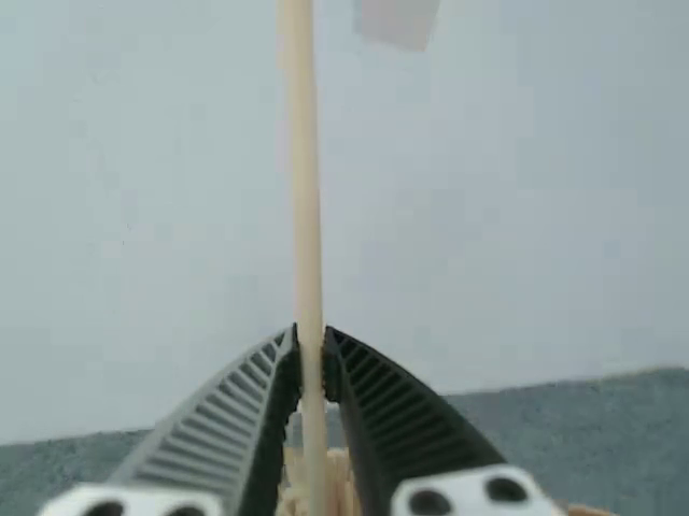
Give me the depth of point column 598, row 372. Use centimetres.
I'd estimate 59.4 cm.
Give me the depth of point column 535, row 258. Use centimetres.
I'd estimate 47.6 cm.
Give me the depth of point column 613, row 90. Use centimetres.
I'd estimate 42.0 cm.
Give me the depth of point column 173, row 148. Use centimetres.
I'd estimate 32.3 cm.
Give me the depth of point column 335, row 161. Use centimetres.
I'd estimate 36.5 cm.
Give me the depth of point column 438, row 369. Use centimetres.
I'd estimate 49.9 cm.
